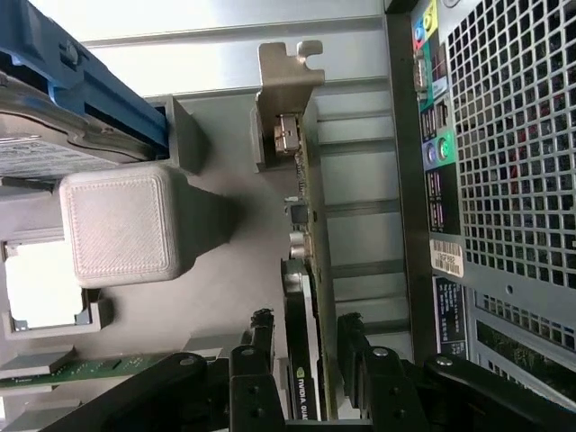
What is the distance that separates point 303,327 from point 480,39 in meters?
0.142

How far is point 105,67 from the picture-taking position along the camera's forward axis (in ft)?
0.392

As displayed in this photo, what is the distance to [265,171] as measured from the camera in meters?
0.222

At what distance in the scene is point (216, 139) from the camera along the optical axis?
224 millimetres

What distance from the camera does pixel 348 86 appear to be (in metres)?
0.227

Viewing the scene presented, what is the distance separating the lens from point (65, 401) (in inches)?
8.77

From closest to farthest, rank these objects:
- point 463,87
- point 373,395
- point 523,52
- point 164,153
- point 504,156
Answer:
point 373,395 → point 523,52 → point 504,156 → point 463,87 → point 164,153

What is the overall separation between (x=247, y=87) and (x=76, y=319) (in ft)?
0.581

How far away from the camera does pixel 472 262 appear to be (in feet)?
0.554

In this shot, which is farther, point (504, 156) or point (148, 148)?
point (148, 148)

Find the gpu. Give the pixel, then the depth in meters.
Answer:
[308, 226], 0.149 meters

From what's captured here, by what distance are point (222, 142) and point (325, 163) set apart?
0.219 feet

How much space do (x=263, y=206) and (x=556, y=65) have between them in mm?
158

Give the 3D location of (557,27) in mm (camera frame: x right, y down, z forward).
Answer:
(83, -59, 107)

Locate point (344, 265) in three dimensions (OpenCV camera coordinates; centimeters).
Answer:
(3.7, 2.9, 23.1)

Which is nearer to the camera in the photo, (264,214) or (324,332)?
(324,332)

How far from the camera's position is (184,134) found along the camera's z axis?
7.72 inches

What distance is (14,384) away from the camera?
0.645 ft
